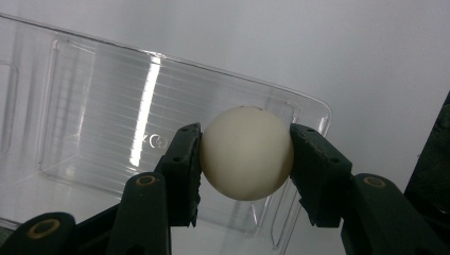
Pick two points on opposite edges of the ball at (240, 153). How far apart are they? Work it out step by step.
Actual size ≈ 3.3 cm
Edge pixels: (201, 153), (293, 153)
Size in pixels = 293 - 201 = 92 px
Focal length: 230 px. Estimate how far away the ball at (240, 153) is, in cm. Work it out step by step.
Distance = focal length · actual size / size in pixels = 230 · 3.3 / 92 = 8.2 cm
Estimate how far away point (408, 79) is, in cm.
22.0
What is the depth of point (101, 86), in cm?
23.7
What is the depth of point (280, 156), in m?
0.079
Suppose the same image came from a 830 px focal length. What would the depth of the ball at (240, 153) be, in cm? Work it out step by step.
Distance = focal length · actual size / size in pixels = 830 · 3.3 / 92 = 29.8 cm
